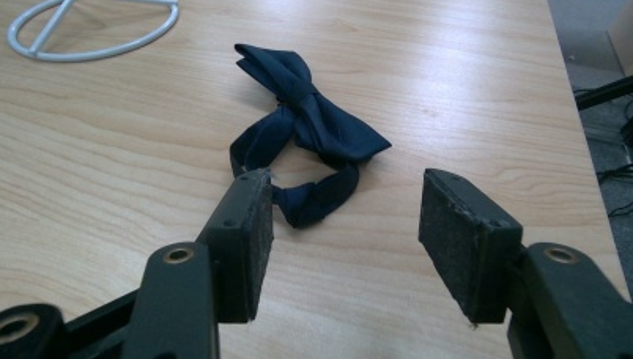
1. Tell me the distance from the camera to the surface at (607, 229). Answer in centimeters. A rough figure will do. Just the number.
17
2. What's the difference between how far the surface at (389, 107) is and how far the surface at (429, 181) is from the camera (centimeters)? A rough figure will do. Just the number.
13
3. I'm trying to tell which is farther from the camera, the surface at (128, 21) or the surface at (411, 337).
surface at (128, 21)
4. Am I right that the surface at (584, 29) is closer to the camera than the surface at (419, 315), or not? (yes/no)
no
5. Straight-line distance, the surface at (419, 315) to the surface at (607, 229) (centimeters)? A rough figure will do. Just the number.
11
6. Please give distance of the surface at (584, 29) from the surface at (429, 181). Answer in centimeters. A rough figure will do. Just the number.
215
